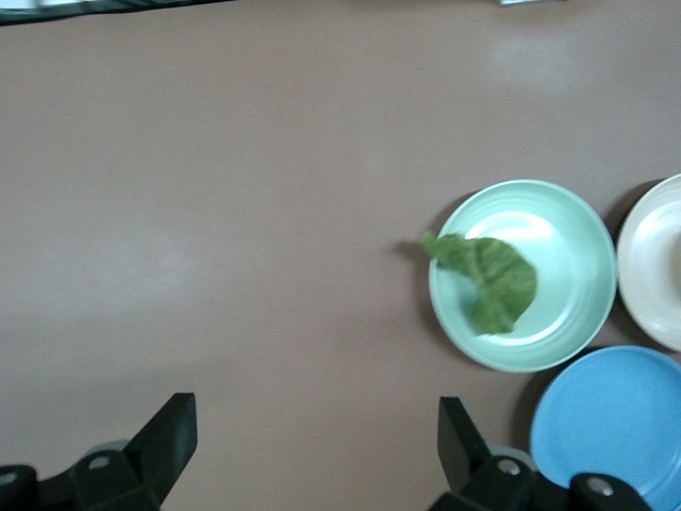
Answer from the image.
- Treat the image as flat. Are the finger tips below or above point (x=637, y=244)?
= below
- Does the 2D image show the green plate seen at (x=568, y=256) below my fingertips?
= no
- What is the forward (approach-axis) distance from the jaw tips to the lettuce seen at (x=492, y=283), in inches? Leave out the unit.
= 10
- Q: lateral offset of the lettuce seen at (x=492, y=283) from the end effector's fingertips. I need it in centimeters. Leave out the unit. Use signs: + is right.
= +16
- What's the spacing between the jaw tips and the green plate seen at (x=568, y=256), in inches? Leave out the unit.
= 15
